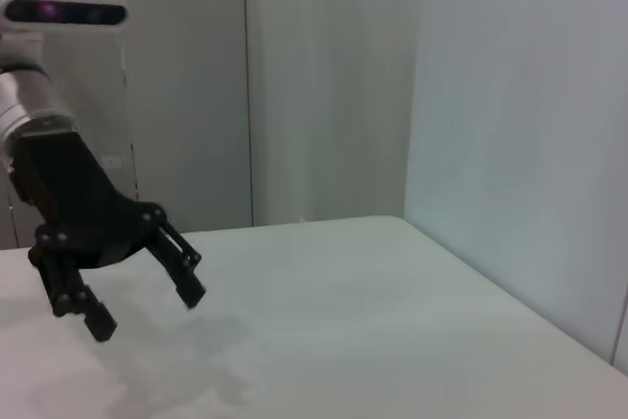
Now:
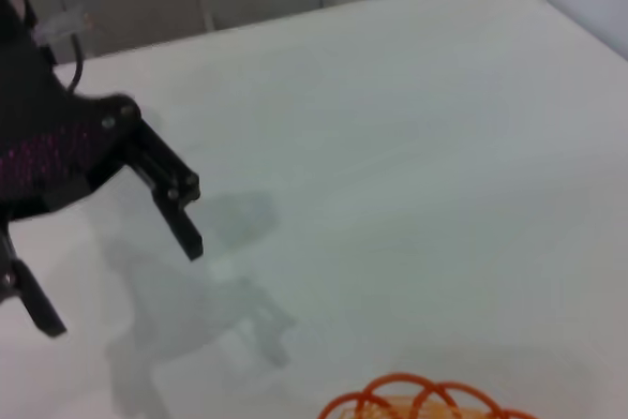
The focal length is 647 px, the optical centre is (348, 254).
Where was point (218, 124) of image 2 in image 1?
[154, 294]
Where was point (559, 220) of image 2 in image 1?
[423, 372]
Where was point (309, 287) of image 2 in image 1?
[217, 409]
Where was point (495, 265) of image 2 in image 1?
[371, 399]
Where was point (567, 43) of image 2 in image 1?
[439, 260]
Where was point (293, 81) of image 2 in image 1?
[221, 269]
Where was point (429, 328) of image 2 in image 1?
out of view
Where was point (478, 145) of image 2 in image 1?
[365, 320]
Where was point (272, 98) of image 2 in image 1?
[203, 279]
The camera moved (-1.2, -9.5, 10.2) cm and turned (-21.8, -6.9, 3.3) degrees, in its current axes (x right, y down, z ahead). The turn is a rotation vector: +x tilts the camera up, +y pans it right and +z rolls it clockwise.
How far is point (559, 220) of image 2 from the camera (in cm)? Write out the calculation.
In image 1: (423, 372)
Lens distortion: small
Corrected for the turn = (423, 372) rotated by (21.8, 6.9, -3.3) degrees = (505, 115)
Shift in y = 115 - 220 = -105 px
Pixels from centre = 115 - 254 = -139 px
Depth = (focal length * move down - pixels from centre * move ahead) / shift = (647 * (-9.5) - (-139) * 10.2) / (-105) = (-6146.5 - (-1417.8)) / (-105) = -4728.7 / (-105) = 45.0 cm
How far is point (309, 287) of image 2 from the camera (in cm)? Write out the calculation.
In image 1: (217, 409)
Lens distortion: small
Corrected for the turn = (217, 409) rotated by (21.8, 6.9, -3.3) degrees = (301, 163)
Shift in y = 163 - 287 = -124 px
Pixels from centre = 163 - 254 = -91 px
Depth = (focal length * move down - pixels from centre * move ahead) / shift = (647 * (-9.5) - (-91) * 10.2) / (-124) = (-6146.5 - (-928.2)) / (-124) = -5218.3 / (-124) = 42.1 cm
